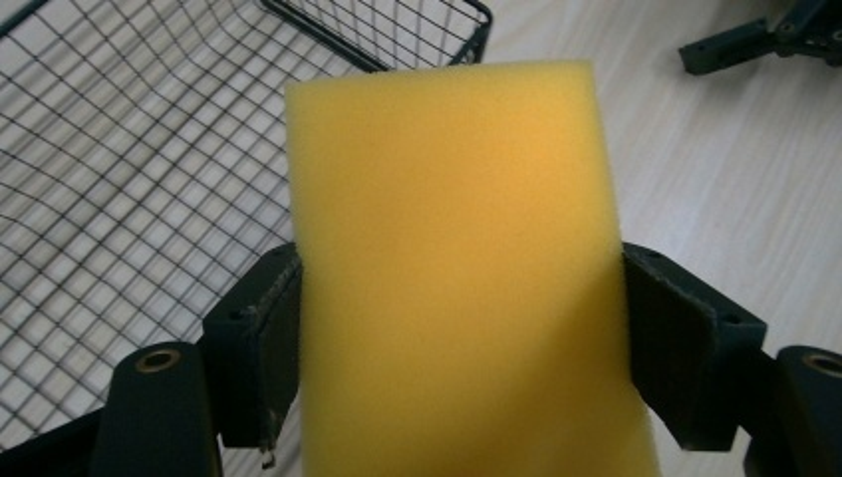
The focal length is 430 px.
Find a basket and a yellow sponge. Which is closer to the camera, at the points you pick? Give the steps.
Basket: at (143, 191), depth ≈ 22.1 cm
Yellow sponge: at (465, 382), depth ≈ 7.8 cm
Compare the depths: 7.8 < 22.1
Answer: yellow sponge
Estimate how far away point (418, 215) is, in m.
0.080
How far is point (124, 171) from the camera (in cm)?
22.3
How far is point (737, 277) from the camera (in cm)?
22.9
